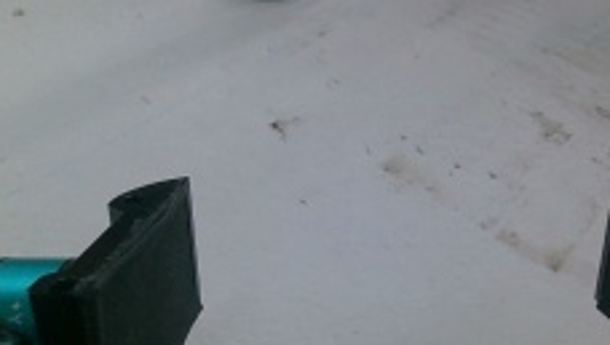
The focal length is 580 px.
[INFO] the point at column 557, row 282 range from camera: 18.4 cm
[INFO] farther item, the point at column 367, row 137 vs the point at column 563, row 30: the point at column 563, row 30
[INFO] viewer distance to the point at column 573, row 127: 24.5 cm
[INFO] depth at the point at column 536, row 143: 23.7 cm
[INFO] larger camera distance the point at column 76, row 1 or the point at column 528, row 92: the point at column 76, row 1
[INFO] the point at column 573, row 127 / the point at column 76, row 1 distance: 25.2 cm
